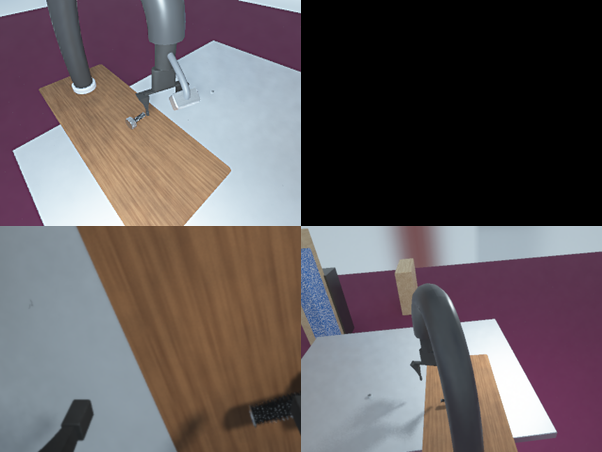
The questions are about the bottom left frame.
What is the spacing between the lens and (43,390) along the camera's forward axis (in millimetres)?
218

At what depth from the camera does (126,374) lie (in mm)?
206

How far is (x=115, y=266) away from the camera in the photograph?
176mm

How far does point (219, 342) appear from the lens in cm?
18.9

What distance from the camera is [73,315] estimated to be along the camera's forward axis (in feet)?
0.63

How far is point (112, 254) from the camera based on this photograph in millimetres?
173
